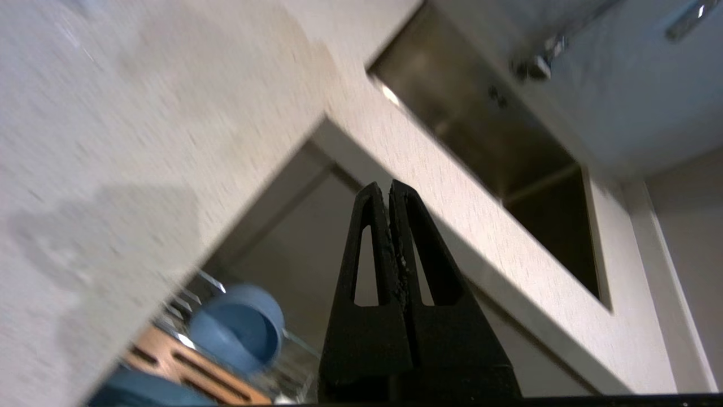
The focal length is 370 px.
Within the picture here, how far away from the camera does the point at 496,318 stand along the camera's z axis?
1.610 feet

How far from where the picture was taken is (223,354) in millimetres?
470

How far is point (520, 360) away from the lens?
1.723 feet
